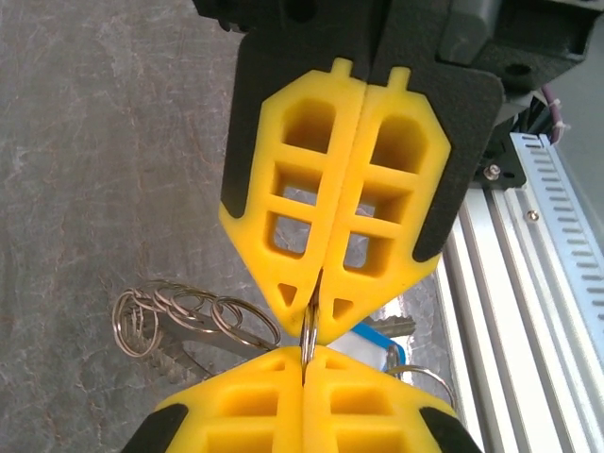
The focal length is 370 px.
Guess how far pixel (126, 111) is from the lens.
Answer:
33.3 centimeters.
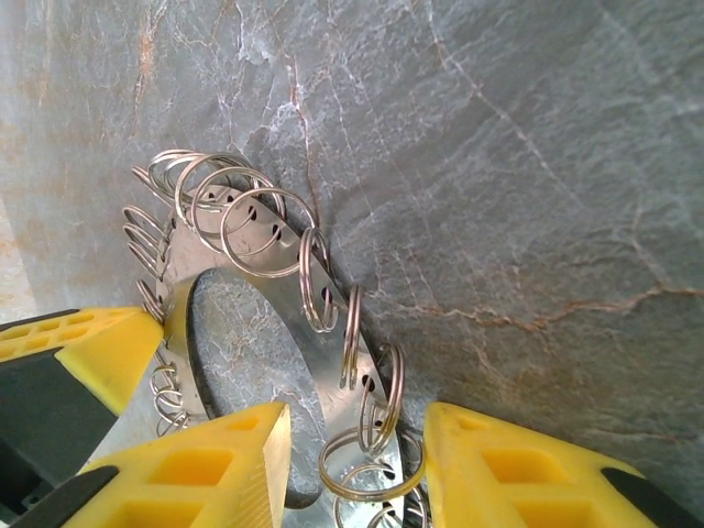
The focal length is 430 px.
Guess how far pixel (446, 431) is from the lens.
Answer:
7.6 centimeters.
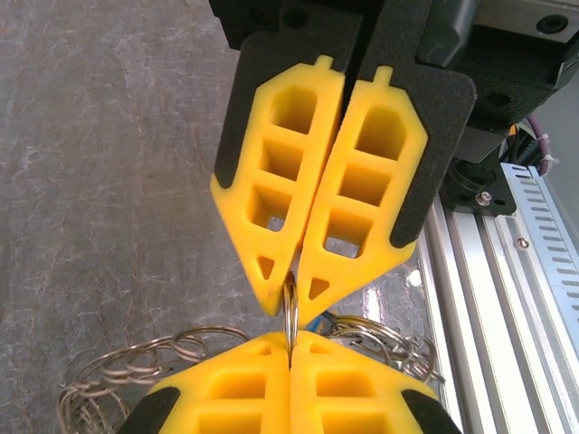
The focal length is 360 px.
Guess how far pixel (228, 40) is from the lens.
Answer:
12.3 centimeters.
